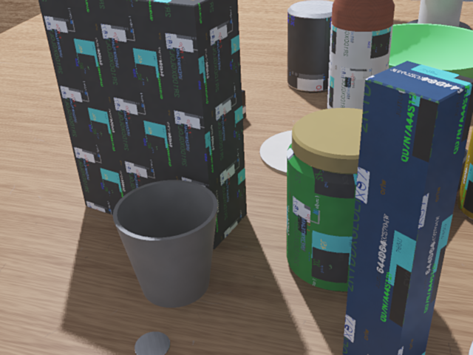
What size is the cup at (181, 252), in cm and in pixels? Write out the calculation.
Actual size ≈ 9.8 cm
Endpoints: (153, 182), (200, 296)
Size in pixels = sqrt((200 - 153)^2 + (296 - 182)^2) = 123 px
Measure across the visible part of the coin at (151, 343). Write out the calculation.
Actual size ≈ 2.5 cm
Endpoints: (135, 343), (170, 343)
Size in pixels = 170 - 135 = 35 px
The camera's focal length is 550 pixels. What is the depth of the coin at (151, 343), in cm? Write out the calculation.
Distance from the camera = focal length * actual size / size in pixels = 550 * 2.5 / 35 = 39.3 cm
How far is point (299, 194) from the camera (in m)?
0.406
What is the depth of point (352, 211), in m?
0.391
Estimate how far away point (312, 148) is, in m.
0.384
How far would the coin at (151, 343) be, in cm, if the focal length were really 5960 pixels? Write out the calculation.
Distance from the camera = focal length * actual size / size in pixels = 5960 * 2.5 / 35 = 425.7 cm
